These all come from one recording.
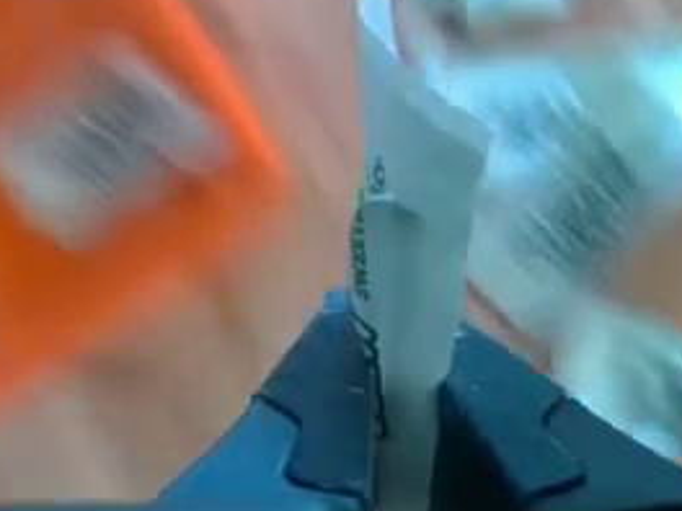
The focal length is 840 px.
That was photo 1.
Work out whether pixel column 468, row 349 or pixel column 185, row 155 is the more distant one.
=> pixel column 185, row 155
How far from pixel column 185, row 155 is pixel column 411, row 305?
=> 0.129 m
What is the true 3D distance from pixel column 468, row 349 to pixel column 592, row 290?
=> 0.112 m
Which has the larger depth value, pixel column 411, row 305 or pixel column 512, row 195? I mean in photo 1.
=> pixel column 512, row 195
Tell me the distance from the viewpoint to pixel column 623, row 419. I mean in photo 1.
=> 0.194 m
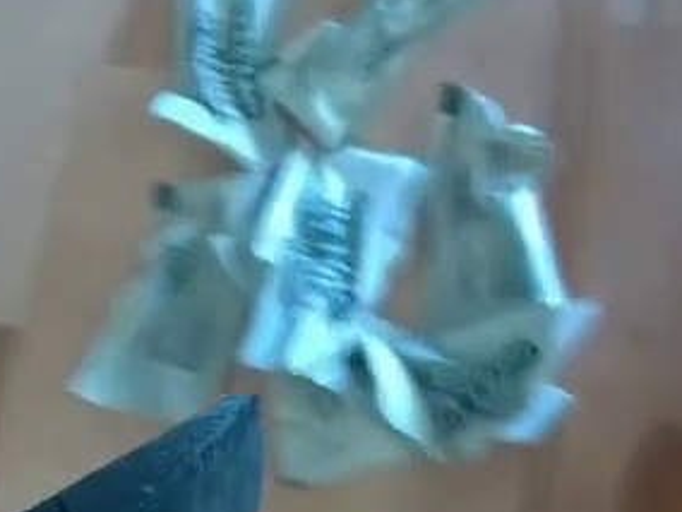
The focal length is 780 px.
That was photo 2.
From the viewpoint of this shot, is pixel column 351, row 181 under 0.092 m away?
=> no
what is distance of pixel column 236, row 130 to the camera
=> 0.192 m
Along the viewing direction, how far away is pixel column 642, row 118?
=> 0.178 m
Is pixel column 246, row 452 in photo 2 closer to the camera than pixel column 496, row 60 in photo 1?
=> yes
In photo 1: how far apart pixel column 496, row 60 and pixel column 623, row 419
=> 0.086 m
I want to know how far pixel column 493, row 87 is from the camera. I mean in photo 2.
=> 0.188 m
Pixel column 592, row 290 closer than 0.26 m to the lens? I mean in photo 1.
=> yes
